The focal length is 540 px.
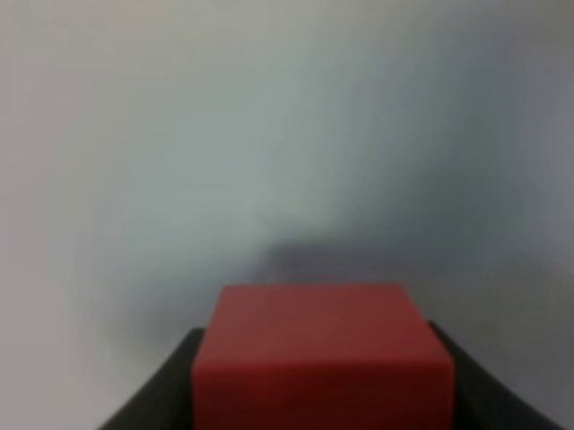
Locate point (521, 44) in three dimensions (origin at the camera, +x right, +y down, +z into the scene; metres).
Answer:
(0.065, -0.048, 0.154)

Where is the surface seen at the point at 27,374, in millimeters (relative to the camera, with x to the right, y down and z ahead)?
(-84, 51, 176)

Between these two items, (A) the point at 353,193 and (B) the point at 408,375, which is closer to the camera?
(B) the point at 408,375

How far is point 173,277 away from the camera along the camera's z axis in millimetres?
171

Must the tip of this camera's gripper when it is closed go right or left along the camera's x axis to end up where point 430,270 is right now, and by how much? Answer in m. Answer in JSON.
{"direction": "right", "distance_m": 0.040}

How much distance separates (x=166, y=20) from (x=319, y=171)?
6.3cm

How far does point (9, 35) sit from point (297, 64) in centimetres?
8.8

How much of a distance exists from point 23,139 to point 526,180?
0.496ft

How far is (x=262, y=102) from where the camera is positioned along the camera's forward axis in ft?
0.539

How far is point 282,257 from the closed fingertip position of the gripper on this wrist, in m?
0.050

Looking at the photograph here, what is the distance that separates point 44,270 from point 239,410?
0.325 ft

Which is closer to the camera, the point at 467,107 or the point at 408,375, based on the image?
the point at 408,375

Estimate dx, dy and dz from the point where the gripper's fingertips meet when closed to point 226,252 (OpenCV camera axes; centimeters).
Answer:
(-2.2, -1.9, 4.8)

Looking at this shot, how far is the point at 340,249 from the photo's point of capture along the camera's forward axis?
0.165 meters

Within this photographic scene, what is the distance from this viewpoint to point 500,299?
0.530ft

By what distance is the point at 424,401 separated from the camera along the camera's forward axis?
105 millimetres

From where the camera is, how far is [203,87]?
16.6cm

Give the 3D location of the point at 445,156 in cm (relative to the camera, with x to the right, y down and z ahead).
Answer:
(4.6, -1.8, 16.1)

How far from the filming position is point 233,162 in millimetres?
167

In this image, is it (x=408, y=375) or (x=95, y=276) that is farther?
(x=95, y=276)

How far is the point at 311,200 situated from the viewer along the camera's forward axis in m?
0.165

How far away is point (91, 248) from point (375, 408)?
0.107 meters

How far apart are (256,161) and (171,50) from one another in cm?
4.1

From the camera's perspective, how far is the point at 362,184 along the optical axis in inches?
6.43
